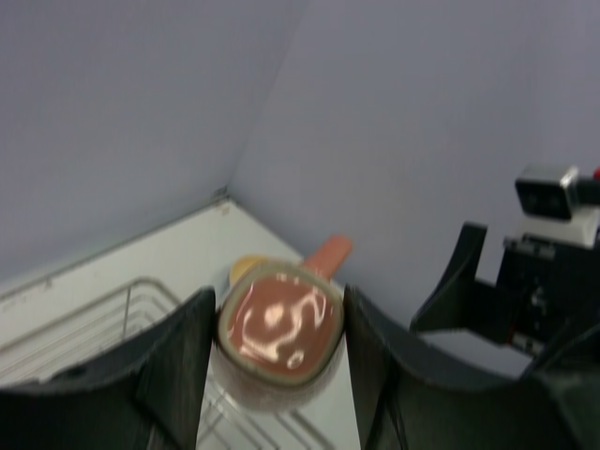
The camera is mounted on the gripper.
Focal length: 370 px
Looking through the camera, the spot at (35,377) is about 42.7cm away.
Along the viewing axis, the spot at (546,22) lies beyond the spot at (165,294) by 9.8cm.
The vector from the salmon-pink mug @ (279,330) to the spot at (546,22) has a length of 69.3cm.
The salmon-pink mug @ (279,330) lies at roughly 12.8cm from the camera.
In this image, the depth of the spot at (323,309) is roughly 13.3cm.
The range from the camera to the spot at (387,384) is 8.0cm.
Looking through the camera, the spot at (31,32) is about 35.2cm away.
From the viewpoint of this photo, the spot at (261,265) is 13.7cm away.
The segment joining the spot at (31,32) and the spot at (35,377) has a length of 37.8cm.
